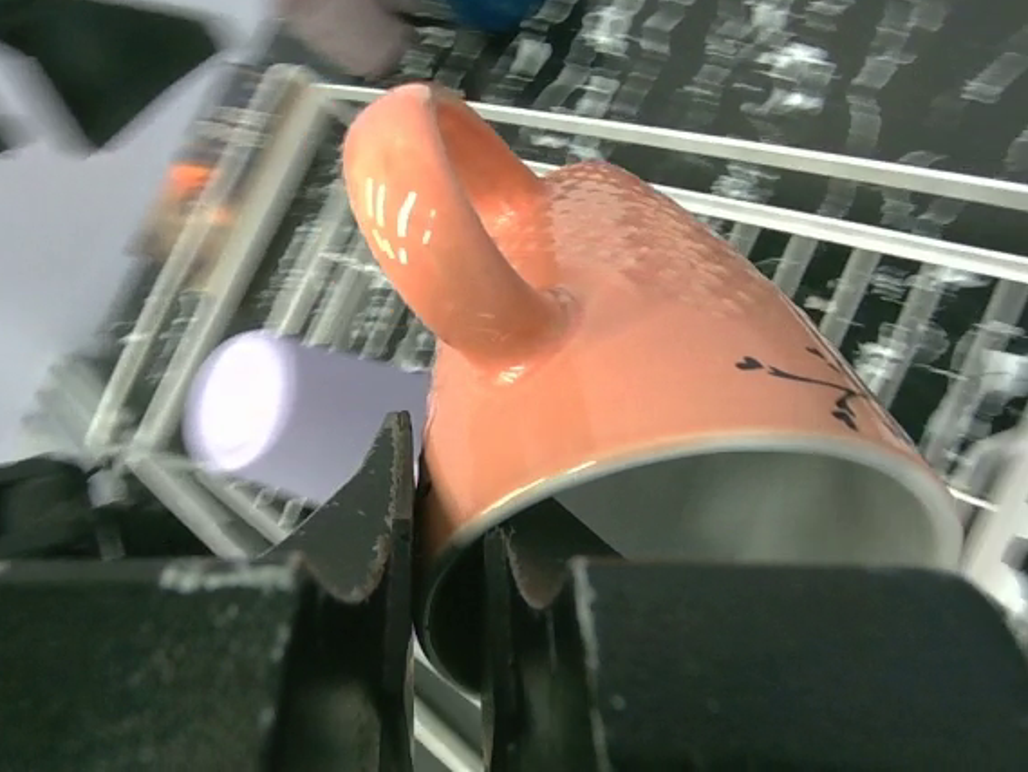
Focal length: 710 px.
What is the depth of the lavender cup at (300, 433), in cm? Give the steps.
Real size ≈ 6.5 cm
Edges: (284, 496), (323, 348)
Size in the image = √((323 − 284)² + (496 − 348)²) = 153 px
Depth = focal length × real size ÷ size in the image = 710 × 6.5 ÷ 153 = 30.2 cm
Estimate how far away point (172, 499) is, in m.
0.548
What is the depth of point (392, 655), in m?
0.071
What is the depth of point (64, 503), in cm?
43.8
